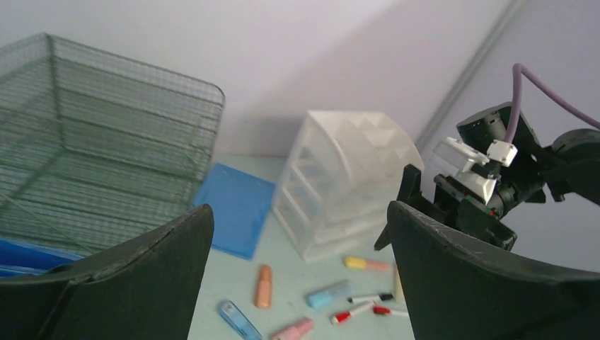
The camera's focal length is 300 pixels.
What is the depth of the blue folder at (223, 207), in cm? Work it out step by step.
Real size ≈ 16.0 cm
Endpoints: (194, 197), (263, 222)
Apparent size = √((263 − 194)² + (222 − 197)²) = 73 px
Depth = focal length × real size / apparent size = 300 × 16.0 / 73 = 65.8 cm
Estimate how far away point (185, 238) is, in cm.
11.4
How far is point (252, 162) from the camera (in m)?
0.840
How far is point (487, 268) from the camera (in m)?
0.069
